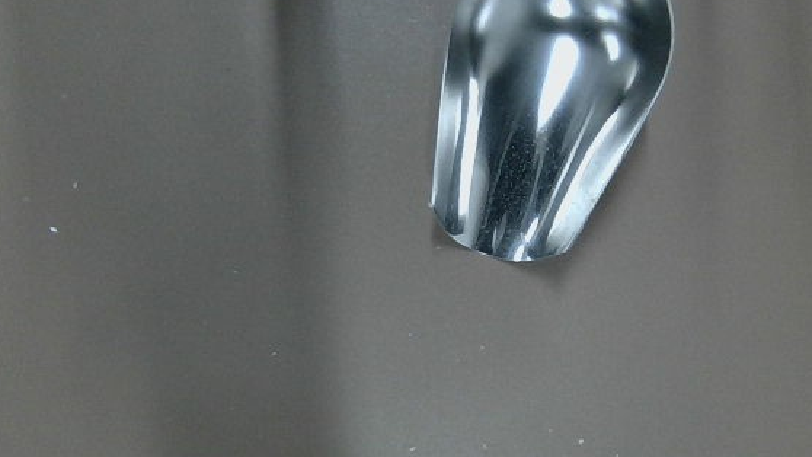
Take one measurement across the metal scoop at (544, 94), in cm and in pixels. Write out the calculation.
Physical span ≈ 9.5 cm
Edge pixels: (443, 79), (649, 111)
Span in the image = √((649 - 443)² + (111 - 79)²) = 208 px
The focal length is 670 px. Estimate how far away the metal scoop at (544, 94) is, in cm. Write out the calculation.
Depth = focal length × physical span / span in the image = 670 × 9.5 / 208 = 30.6 cm
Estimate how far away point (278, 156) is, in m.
0.322
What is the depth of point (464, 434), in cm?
33.1
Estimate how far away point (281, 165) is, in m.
0.323
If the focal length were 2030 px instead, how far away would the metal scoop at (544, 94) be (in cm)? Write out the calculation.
Depth = focal length × physical span / span in the image = 2030 × 9.5 / 208 = 92.7 cm
